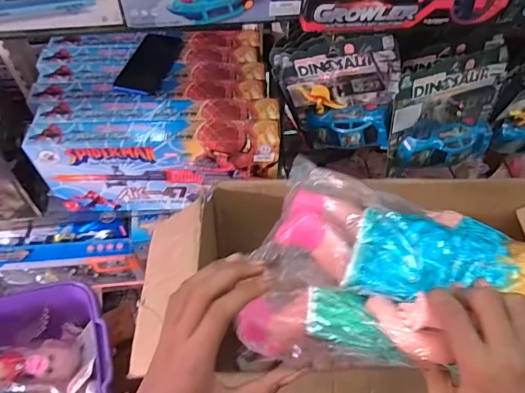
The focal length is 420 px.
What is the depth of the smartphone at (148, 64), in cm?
77.5
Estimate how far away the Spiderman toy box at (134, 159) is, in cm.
75.1
